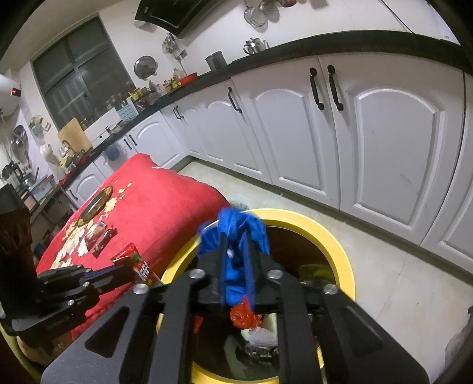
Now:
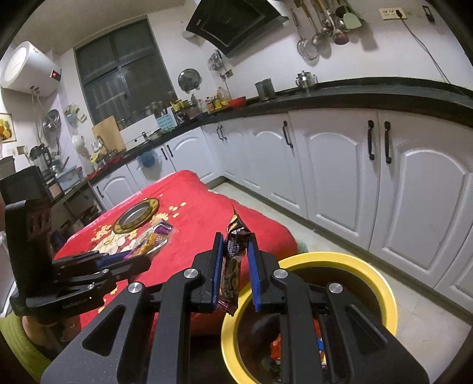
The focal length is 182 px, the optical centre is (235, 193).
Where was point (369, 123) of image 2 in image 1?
[311, 71]
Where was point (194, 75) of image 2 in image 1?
[149, 61]
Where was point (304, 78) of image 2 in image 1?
[253, 45]
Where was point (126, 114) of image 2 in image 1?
[88, 113]
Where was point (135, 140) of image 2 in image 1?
[100, 137]
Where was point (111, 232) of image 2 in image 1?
[76, 227]
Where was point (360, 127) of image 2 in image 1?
[303, 77]
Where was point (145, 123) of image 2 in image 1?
[107, 118]
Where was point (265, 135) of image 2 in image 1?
[216, 105]
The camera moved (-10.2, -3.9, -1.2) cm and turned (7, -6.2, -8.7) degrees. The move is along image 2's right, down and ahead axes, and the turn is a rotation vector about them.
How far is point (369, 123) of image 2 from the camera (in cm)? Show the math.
Match in image 1: (311, 71)
Lens distortion: too large to triangulate
Depth ~ 39.2 cm
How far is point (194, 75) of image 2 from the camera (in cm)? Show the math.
Match in image 1: (149, 61)
Lens distortion: too large to triangulate
Depth ~ 193.6 cm
